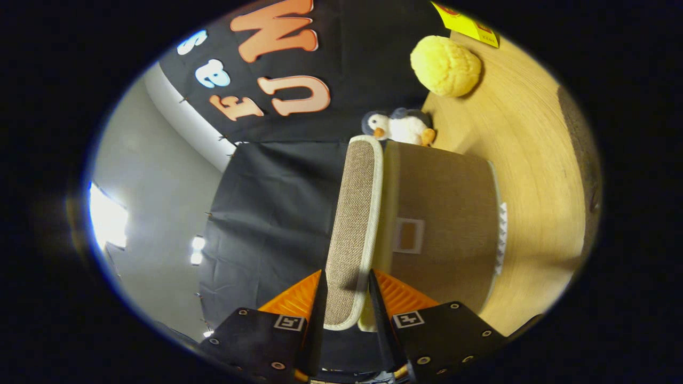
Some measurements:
**Point x=454, y=238 closer than the plush penguin? (yes/no)**
Yes.

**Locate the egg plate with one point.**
Not in frame.

**Estimate the true distance between point x=423, y=182 and point x=248, y=273. Measure in millimeters.**
1091

**Report the depth value at the storage box. Measure in millimeters.**
155

